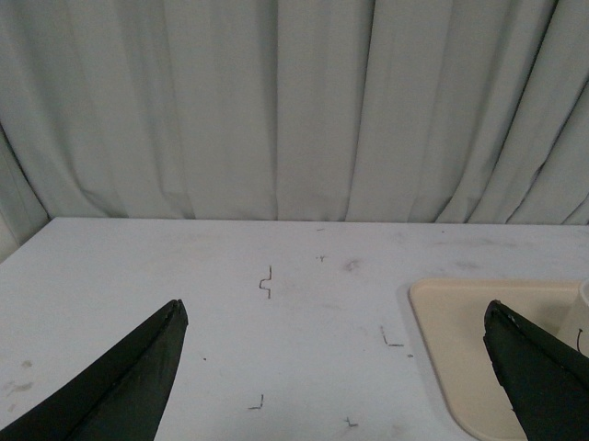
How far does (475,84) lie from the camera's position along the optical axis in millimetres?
509

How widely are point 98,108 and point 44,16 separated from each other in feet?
0.387

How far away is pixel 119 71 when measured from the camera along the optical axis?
18.91 inches

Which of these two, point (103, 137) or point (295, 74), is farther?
point (103, 137)

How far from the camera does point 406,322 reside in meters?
0.449

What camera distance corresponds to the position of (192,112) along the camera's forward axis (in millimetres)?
514

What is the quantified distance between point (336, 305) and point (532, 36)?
42.9 cm

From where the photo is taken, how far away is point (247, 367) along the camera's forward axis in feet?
1.274

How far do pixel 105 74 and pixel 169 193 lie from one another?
197 millimetres

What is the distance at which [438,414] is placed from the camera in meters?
0.345

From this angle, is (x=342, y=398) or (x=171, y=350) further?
(x=342, y=398)

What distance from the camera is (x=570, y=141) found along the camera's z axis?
21.28 inches

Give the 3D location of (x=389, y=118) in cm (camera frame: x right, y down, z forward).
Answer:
(13.5, -15.2, 51.9)

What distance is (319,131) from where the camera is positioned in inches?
20.89

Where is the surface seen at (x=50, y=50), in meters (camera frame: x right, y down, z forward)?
(-0.320, -0.229, 0.476)

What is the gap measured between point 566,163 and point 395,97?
0.300 metres

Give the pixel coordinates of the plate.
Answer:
(456,325)

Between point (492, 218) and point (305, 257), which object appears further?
point (492, 218)
